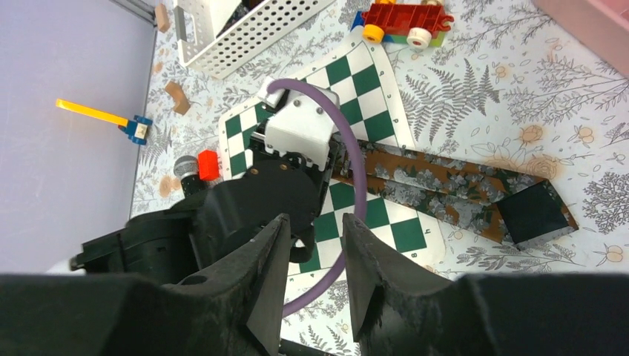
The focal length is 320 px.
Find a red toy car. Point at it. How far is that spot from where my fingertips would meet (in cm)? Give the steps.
Where the fingertips would meet: pixel (315, 221), depth ≈ 14.9 cm
Red toy car: pixel (415, 21), depth ≈ 38.7 cm
Forward = object depth - fingertip depth = 38.7 - 14.9 = 23.8 cm
Right of the fingertips ≈ 12.0 cm
Down from the fingertips ≈ -21.2 cm
Straight-line distance = √(forward² + right² + down²) = √(23.8² + 12.0² + (-21.2)²) = 34.1 cm
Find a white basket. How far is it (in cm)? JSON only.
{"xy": [213, 55], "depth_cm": 55.2}
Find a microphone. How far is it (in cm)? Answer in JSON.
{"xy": [186, 165], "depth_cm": 57.7}
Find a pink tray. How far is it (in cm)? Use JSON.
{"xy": [595, 18], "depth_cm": 27.4}
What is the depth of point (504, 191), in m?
0.336
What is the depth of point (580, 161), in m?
0.315
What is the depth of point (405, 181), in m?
0.391
